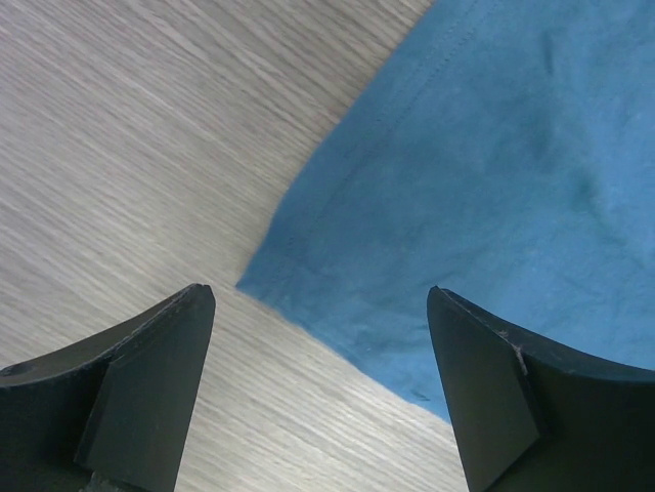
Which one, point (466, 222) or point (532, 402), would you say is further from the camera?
point (466, 222)

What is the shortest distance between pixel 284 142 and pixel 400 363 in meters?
0.114

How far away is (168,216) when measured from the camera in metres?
0.178

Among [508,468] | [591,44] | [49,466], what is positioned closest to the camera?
[49,466]

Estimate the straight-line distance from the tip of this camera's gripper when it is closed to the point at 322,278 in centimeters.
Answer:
3.3

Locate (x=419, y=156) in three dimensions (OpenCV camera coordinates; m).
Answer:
(0.038, -0.039, 0.168)

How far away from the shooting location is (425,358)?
0.623 feet

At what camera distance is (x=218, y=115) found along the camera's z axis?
0.167 m

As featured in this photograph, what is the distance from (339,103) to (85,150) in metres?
0.111

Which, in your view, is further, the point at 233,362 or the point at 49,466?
the point at 233,362

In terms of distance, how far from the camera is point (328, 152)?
0.169m

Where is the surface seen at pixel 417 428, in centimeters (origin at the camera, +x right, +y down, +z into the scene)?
(4.4, 9.0, 20.0)

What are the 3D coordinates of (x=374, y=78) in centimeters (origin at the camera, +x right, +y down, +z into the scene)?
(1.8, -6.9, 16.2)

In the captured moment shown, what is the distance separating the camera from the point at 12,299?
7.45 inches

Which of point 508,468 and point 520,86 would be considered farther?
point 520,86

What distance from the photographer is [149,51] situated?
6.36 inches

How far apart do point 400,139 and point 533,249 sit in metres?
0.076

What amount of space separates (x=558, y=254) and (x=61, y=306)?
0.230 metres

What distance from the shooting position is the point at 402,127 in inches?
6.54

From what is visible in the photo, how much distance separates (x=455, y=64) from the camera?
160 mm

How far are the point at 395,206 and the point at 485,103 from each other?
0.055m

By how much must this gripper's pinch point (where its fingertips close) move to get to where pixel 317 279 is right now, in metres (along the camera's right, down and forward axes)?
(-0.001, -0.004, 0.033)

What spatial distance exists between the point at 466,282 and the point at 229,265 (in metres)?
0.107

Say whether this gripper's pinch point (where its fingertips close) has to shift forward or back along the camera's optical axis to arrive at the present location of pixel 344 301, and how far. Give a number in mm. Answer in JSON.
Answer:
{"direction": "forward", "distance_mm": 35}

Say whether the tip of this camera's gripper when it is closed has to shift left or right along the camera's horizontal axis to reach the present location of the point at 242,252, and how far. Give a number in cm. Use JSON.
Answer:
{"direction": "left", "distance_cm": 3.5}

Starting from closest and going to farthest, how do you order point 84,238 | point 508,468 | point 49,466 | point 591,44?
point 49,466, point 508,468, point 591,44, point 84,238

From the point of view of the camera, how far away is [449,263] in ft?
0.587
